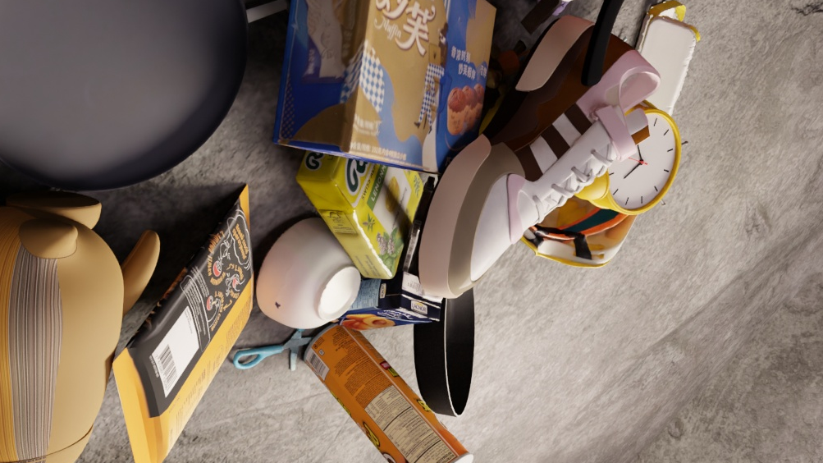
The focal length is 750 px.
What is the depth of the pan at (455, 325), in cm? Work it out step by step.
Endpoints: (431, 179), (429, 406)
Physical span: about 26.4 cm
Apparent span = sqrt((431 - 429)^2 + (406 - 179)^2) = 227 px
Depth = focal length * physical span / apparent span = 750 * 26.4 / 227 = 87.2 cm
